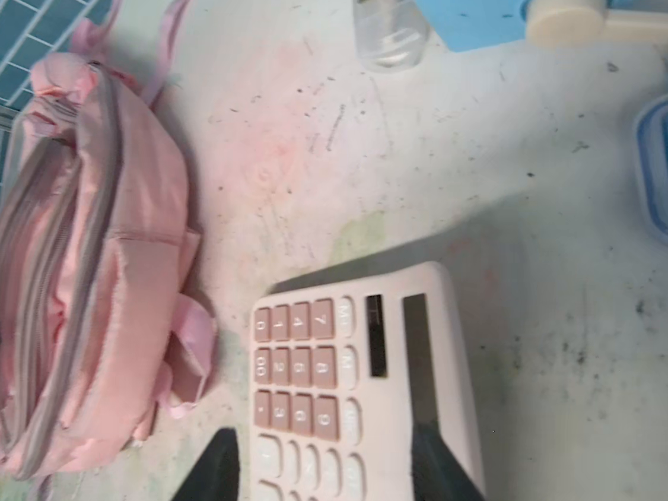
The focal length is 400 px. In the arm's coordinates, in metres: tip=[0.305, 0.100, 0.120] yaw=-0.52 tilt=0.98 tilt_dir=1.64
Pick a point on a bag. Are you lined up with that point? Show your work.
Bag: at (105, 351)
Spot straight below the gripper: (438, 412)
Offset right in the picture ≈ -0.207 m
Offset up in the picture ≈ 0.021 m
Picture right, in the arm's axes = (cos(yaw), sin(yaw)) = (cos(-0.52), sin(-0.52)) = (0.868, -0.497)
Picture up, in the arm's axes = (-sin(yaw), cos(yaw)) = (0.497, 0.868)
Move = offset right × picture right + offset up × picture up = -0.207 × (0.868, -0.497) + 0.021 × (0.497, 0.868) = (-0.169, 0.121) m
New position = tip + move = (0.305, 0.100) + (-0.169, 0.121) = (0.136, 0.221) m
Length of the move = √((-0.169)² + 0.121²) = 0.208 m
Lined up (within 0.02 m)? 0.208 ≥ 0.02, so no
